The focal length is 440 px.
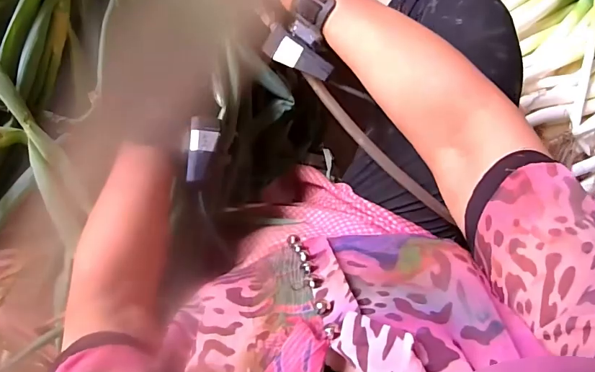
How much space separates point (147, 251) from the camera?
0.366 metres

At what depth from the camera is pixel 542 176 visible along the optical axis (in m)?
0.249

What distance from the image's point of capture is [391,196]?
46.5 cm

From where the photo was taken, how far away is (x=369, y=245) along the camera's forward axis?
13.38 inches

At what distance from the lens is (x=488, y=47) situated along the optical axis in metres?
0.363

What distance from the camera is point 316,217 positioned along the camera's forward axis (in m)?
0.501

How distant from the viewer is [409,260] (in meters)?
0.297

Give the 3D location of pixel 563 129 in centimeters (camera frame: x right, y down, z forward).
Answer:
(45.6, -6.4, 64.7)

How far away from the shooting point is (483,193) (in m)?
0.271

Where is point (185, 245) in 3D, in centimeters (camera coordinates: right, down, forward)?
(-11.8, 6.6, 46.7)

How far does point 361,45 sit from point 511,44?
0.169 meters

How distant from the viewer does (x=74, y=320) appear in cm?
31.5

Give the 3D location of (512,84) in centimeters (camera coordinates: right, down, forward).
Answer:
(21.3, -8.3, 38.6)
